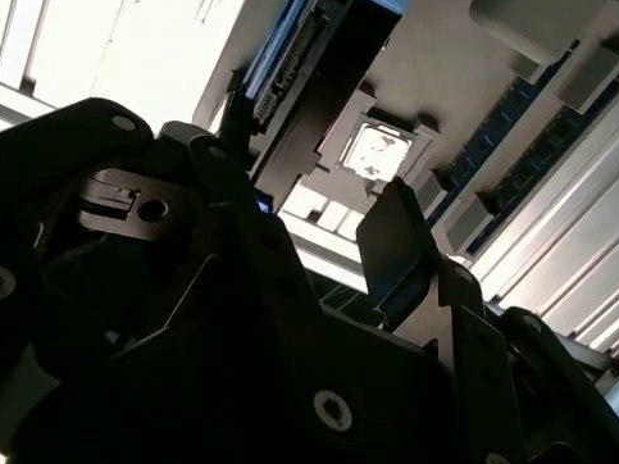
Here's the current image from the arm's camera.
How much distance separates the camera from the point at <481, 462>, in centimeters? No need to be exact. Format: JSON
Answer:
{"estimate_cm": 7}
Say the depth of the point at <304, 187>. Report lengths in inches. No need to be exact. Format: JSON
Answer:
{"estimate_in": 13}
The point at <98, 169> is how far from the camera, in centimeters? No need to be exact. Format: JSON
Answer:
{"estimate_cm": 9}
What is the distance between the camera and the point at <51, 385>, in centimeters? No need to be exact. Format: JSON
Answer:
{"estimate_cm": 7}
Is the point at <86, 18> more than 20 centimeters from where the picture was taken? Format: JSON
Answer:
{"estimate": true}
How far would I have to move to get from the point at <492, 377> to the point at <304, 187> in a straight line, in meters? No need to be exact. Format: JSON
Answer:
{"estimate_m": 0.26}
